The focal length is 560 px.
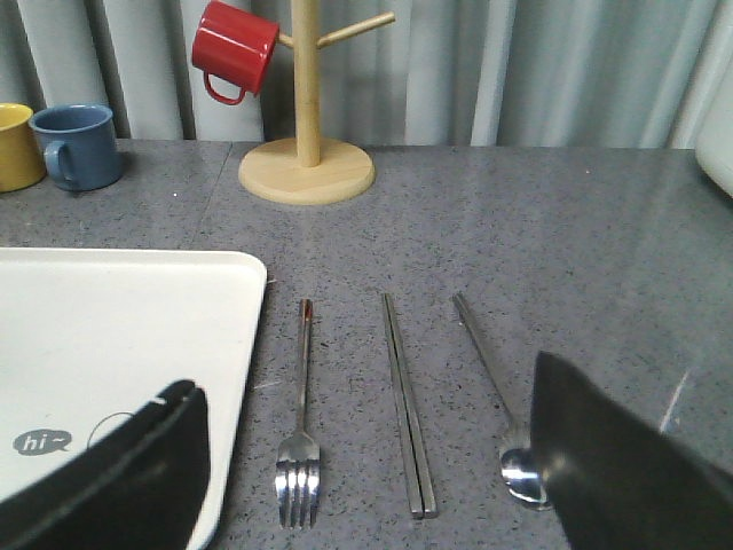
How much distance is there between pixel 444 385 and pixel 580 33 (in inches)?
18.19

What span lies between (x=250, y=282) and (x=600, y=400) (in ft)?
1.25

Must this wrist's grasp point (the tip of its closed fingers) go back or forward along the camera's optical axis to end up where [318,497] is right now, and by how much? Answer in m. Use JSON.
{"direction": "forward", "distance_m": 0.192}

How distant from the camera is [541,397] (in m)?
0.11

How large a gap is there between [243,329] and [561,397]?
0.34 metres

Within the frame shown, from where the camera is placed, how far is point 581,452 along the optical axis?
95 mm

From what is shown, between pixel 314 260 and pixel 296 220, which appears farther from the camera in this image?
pixel 296 220

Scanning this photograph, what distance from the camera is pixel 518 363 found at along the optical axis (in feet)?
1.30

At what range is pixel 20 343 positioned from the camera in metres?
0.39

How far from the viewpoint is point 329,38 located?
54.1 cm

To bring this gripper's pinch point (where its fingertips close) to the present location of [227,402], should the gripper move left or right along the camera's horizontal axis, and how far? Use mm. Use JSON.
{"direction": "left", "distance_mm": 89}

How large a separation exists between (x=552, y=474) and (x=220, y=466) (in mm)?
245

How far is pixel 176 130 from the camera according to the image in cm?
68.2

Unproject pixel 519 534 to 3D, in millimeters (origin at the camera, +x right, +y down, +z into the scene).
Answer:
(82, 142, 297)

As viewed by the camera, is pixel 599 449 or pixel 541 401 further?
pixel 541 401

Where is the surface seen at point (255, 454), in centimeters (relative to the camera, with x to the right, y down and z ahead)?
(-6.2, 11.2, 33.0)

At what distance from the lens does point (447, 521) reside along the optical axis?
0.30m

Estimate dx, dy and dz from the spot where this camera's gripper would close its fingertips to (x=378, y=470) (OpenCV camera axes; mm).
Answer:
(6, 87, 208)

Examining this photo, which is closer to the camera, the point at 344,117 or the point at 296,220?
the point at 296,220

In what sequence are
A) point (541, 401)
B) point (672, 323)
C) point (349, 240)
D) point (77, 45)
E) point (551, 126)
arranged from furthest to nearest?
point (551, 126) → point (77, 45) → point (349, 240) → point (672, 323) → point (541, 401)

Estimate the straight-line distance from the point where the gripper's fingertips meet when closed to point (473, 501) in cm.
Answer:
22.6

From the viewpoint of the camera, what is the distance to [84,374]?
1.220 feet

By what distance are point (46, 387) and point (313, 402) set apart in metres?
0.17

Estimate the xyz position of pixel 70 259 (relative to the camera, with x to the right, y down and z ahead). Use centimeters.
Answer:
(-24.0, -0.2, 46.7)

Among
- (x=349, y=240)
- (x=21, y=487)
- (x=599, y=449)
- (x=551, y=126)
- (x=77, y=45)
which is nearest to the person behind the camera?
(x=599, y=449)

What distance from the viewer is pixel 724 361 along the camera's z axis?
405 mm

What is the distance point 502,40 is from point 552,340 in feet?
1.22
